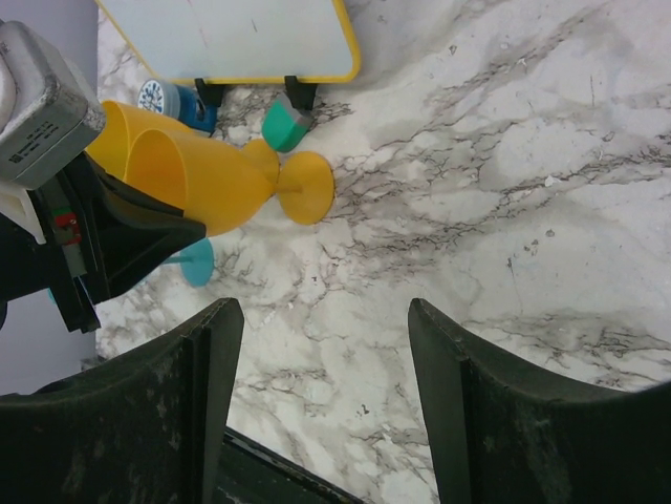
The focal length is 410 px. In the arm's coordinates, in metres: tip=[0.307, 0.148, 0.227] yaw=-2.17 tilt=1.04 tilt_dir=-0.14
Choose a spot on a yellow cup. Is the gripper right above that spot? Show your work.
Yellow cup: pixel (201, 175)
Going straight down, the gripper lands at: (498, 282)
Error right in the image ~ -0.149 m
Error up in the image ~ 0.078 m
Image right, in the arm's axes = (cos(yaw), sin(yaw)) = (cos(-2.17), sin(-2.17)) = (-0.564, -0.826)
Image up, in the arm's axes = (-sin(yaw), cos(yaw)) = (0.826, -0.564)
Move = error right * image right + error up * image up = -0.149 * (-0.564, -0.826) + 0.078 * (0.826, -0.564) = (0.148, 0.079) m
Target = tip + move = (0.307, 0.148) + (0.148, 0.079) = (0.455, 0.227) m
Distance to move = sqrt(0.148**2 + 0.079**2) = 0.168 m
Lined up (within 0.02 m)? 0.168 >= 0.02, so no
